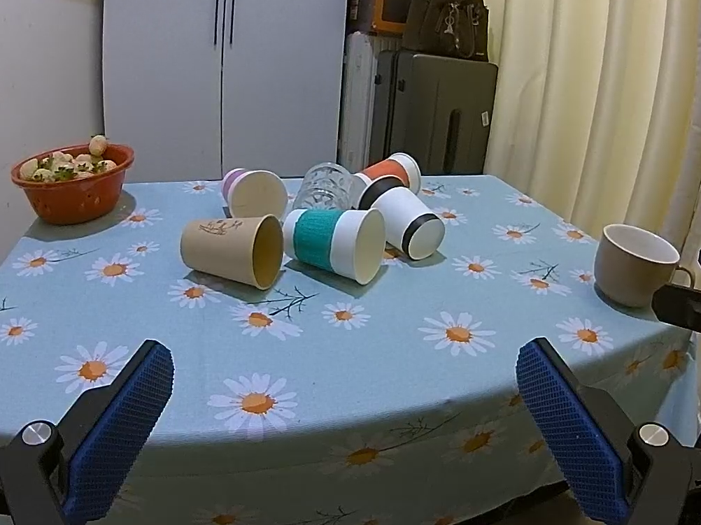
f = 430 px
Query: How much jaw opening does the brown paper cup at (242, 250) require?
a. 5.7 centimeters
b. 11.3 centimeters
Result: a.
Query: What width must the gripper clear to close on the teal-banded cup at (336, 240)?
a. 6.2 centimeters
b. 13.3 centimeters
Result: a.
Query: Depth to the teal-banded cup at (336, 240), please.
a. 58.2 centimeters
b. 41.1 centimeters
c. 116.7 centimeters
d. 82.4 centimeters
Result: b.
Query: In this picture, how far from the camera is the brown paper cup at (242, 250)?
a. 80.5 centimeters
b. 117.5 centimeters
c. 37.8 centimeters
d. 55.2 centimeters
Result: c.
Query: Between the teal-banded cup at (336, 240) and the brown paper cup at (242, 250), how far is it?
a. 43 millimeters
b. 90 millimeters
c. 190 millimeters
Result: b.
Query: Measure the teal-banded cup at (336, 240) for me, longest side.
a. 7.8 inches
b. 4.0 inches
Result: b.
